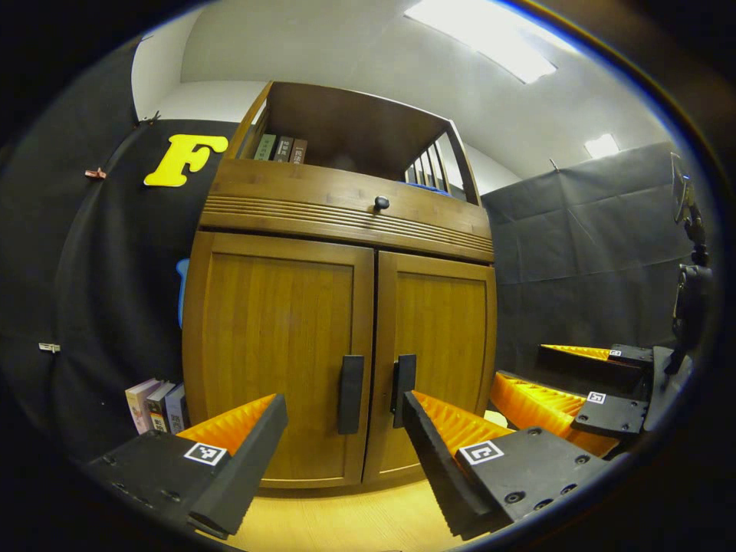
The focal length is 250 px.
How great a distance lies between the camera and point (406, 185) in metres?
0.45

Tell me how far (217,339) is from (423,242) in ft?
1.22

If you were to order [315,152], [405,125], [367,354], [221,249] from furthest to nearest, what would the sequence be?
1. [315,152]
2. [405,125]
3. [367,354]
4. [221,249]

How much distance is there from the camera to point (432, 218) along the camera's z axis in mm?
443

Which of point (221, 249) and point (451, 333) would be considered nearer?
point (221, 249)

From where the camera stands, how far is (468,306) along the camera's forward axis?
1.443 feet

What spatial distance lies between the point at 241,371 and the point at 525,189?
65.07 inches

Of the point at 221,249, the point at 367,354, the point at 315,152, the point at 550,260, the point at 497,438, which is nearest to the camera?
the point at 497,438

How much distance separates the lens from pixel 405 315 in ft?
1.26

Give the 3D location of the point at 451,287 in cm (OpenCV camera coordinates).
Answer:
(15.3, 2.2, 43.1)

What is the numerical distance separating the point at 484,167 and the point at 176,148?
2531 millimetres

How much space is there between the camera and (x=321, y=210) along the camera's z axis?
14.49 inches

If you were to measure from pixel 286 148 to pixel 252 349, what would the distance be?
0.66m

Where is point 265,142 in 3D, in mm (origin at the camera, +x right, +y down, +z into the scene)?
(-301, -473, 604)

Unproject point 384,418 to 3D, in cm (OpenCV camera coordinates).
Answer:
(3.4, 26.4, 33.8)

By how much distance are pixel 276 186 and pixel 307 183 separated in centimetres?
5.2

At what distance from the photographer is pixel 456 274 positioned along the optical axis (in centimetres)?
43.8

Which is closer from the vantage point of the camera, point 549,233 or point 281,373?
point 281,373

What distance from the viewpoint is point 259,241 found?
1.066ft

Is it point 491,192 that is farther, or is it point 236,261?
point 491,192

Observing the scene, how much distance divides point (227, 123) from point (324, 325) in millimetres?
1139

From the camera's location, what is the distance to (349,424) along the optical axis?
290 millimetres

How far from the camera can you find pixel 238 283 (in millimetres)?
304
